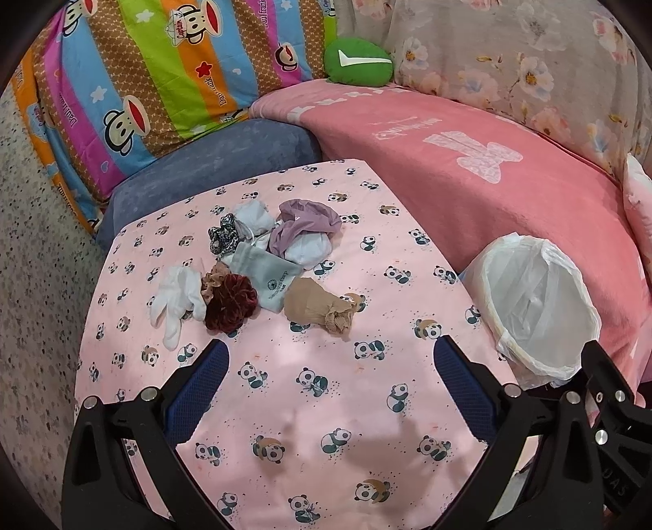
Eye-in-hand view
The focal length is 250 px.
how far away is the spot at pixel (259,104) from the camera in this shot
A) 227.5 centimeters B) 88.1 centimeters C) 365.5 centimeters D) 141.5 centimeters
B
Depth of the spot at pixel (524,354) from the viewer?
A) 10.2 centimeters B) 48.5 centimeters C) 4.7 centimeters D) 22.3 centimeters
D
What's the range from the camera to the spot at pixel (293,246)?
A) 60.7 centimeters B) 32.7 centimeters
B
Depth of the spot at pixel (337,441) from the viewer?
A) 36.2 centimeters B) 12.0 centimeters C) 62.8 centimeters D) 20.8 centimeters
D
